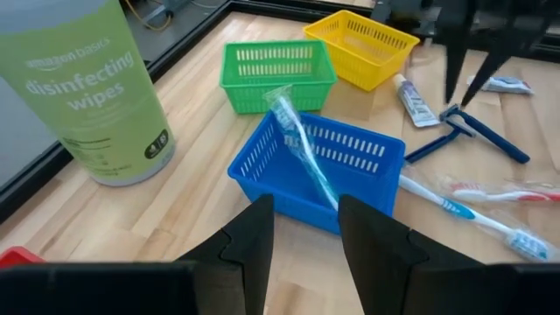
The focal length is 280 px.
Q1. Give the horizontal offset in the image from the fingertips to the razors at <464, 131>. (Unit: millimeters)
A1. 235mm right

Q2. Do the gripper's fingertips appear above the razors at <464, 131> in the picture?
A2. no

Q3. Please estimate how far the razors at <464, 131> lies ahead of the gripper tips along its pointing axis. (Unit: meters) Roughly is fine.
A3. 0.28m

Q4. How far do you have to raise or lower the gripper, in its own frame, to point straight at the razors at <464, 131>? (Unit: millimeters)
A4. 38mm down

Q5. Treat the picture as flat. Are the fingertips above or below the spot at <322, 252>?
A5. above

